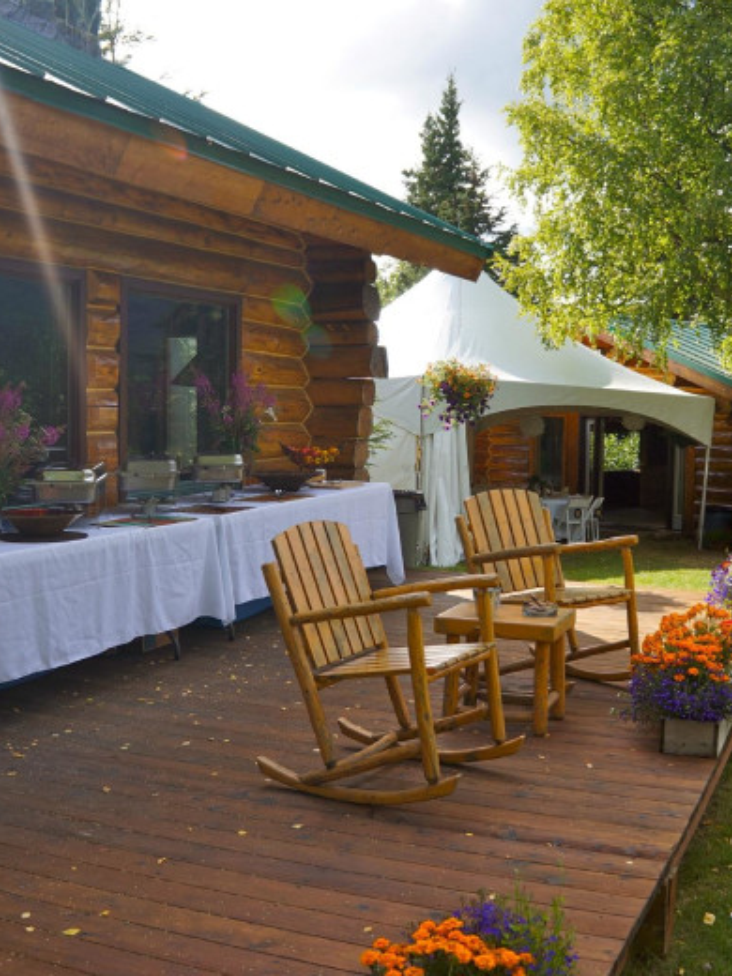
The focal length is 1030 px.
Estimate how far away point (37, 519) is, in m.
4.598
